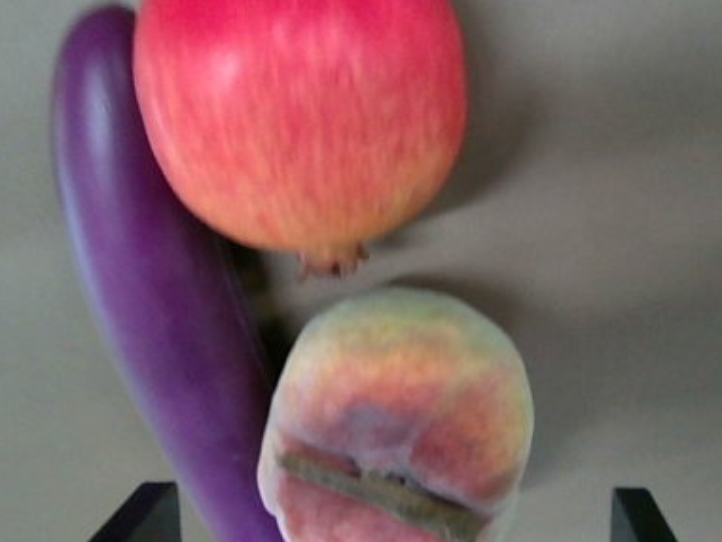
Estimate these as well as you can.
the point at (8, 414) or the peach at (397, 438) farther away - the point at (8, 414)
the point at (298, 347) depth from viewpoint - 0.187 meters
further back: the point at (410, 72) or the point at (55, 497) - the point at (55, 497)
camera-to-point at (616, 512) distance - 0.138 meters
distance camera to the point at (18, 29) - 0.223 meters
